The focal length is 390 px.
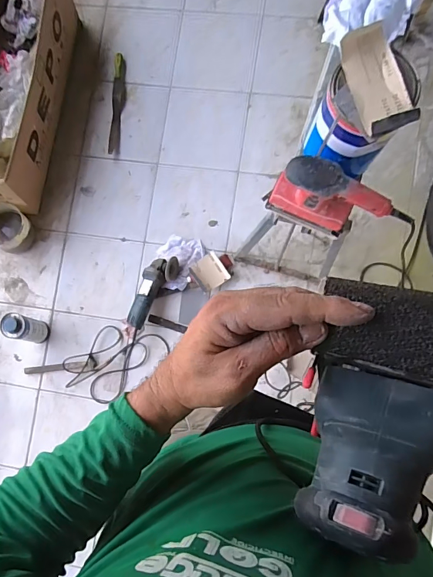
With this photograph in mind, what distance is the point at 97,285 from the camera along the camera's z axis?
149.2 centimetres

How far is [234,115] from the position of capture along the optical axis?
1.706 metres

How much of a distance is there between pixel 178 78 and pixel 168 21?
24.5cm

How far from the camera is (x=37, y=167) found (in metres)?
1.473

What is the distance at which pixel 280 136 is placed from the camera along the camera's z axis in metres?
1.748

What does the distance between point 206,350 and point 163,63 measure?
5.806 feet

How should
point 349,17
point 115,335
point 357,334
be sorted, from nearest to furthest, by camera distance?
1. point 357,334
2. point 349,17
3. point 115,335

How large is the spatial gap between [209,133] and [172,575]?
1688 mm

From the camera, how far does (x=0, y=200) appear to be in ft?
4.600

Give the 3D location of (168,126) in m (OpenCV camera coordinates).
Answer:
(-0.211, -0.633, 1.695)

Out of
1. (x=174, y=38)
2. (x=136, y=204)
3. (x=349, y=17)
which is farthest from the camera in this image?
(x=174, y=38)

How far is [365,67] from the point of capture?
2.987 feet

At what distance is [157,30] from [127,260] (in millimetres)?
958

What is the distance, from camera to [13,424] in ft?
4.676

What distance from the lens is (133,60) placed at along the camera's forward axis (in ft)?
5.702

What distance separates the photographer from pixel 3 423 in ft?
4.674

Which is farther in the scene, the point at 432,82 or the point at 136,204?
the point at 432,82

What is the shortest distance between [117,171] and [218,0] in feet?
2.720

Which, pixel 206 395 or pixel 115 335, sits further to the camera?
pixel 115 335

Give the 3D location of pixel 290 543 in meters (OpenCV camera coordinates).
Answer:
(0.050, 0.173, 0.245)

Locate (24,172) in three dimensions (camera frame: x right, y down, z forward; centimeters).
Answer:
(-68.2, -39.7, 138.6)

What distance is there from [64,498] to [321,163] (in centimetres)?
84.3

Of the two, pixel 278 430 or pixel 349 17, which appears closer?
pixel 278 430
